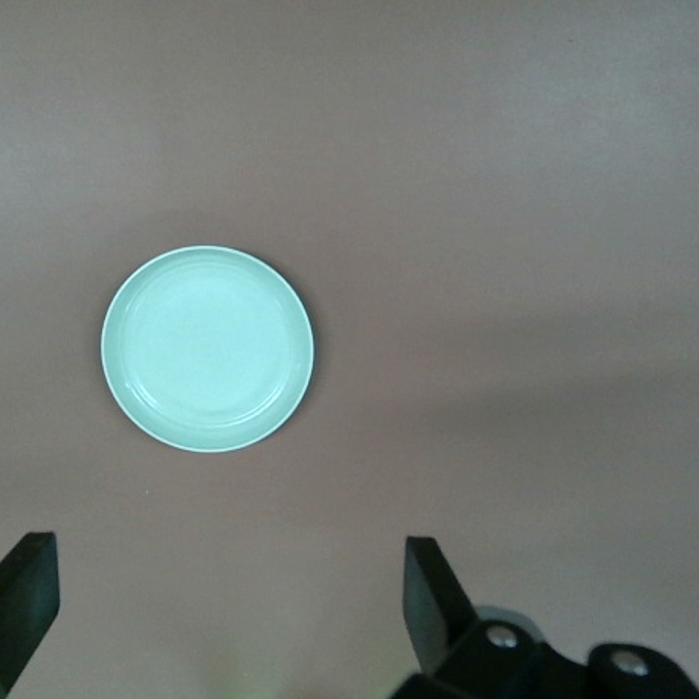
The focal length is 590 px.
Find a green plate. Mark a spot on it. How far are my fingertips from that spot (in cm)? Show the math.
Where the fingertips would meet: pixel (236, 550), depth ≈ 16.4 cm
Green plate: pixel (208, 348), depth ≈ 57.5 cm
Ahead = object depth - fingertip depth = 57.5 - 16.4 = 41.1 cm
Right of the fingertips ≈ -5.4 cm
Down from the fingertips ≈ -4.6 cm
Total distance = √(ahead² + right² + down²) = √(41.1² + (-5.4)² + (-4.6)²) = 41.7 cm
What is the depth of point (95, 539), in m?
0.62
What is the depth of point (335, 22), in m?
0.52
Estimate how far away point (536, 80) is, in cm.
52.9
